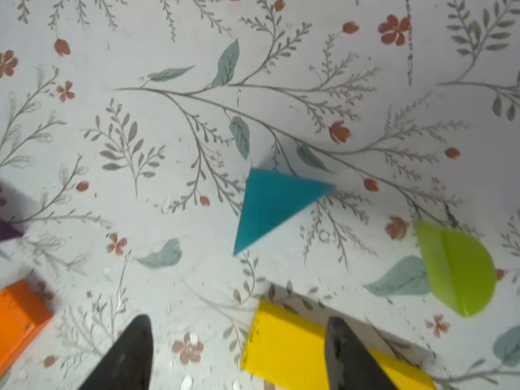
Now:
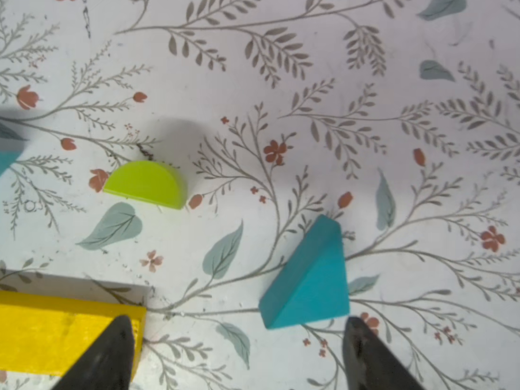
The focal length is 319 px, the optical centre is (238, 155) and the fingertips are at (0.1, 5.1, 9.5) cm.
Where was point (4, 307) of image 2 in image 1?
[306, 334]
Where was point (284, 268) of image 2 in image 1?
out of view
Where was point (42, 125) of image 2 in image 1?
[349, 161]
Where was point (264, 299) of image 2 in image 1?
out of view
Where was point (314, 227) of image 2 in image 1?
out of view
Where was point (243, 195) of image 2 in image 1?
out of view
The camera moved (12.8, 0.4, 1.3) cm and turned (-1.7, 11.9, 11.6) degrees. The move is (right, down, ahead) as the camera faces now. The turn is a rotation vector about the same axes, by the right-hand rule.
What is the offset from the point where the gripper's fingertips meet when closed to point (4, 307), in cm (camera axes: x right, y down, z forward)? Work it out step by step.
Match in image 1: (306, 334)
Lens distortion: small
With the camera's turn undone = (306, 334) rotated by (1.7, -11.9, -11.6) degrees = (270, 306)
Shift in x = 270 - 4 = 266 px
Pixels from centre = 270 - 238 = 32 px
Depth = (focal length × move right - pixels from centre × move ahead) / shift = (319 × 12.8 - 32 × 1.3) / 266 = (4083.2 - 41.6) / 266 = 4041.6 / 266 = 15.2 cm
Right of the camera ≈ -11.2 cm
Down from the camera ≈ 6.8 cm
Offset = (right, down, depth) - fingertips = (-11.2, 6.8, 15.2) - (0.1, 5.1, 9.5) = (-11.3, 1.7, 5.7) cm
Between the fingers? no
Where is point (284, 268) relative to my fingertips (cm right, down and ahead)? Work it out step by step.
Match in image 1: out of view, so can't triangulate
Estimated depth ≈ 17.6 cm
Right of the camera ≈ 2.6 cm
Down from the camera ≈ 5.8 cm
Offset = (right, down, depth) - fingertips = (2.6, 5.8, 17.6) - (0.1, 5.1, 9.5) = (2.5, 0.7, 8.1) cm
Between the fingers? no
